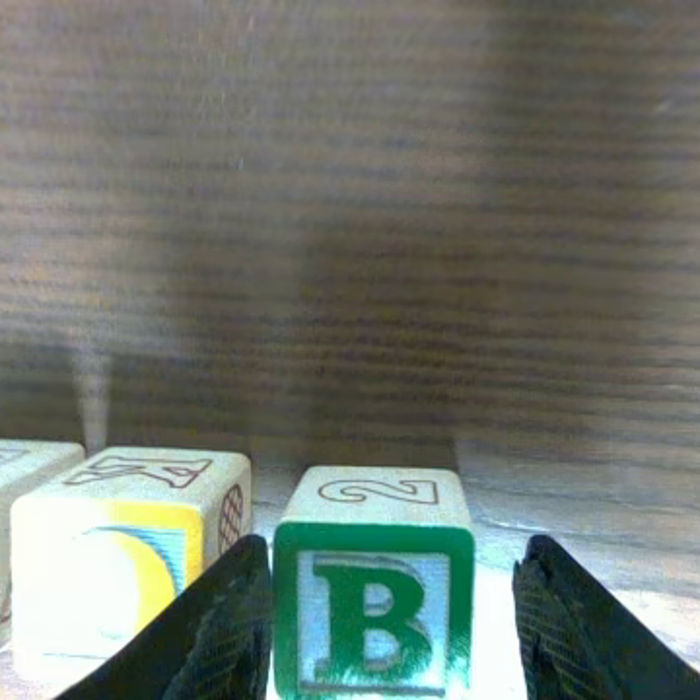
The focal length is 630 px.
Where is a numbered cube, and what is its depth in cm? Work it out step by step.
Pixel: (372, 533)
Edges: (275, 582), (471, 582)
Size in the image = 471 − 275 = 196 px
Real size ≈ 2.9 cm
Distance = focal length × real size / size in the image = 630 × 2.9 / 196 = 9.3 cm
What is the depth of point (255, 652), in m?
0.087
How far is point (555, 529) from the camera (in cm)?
12.3
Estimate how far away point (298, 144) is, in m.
0.117
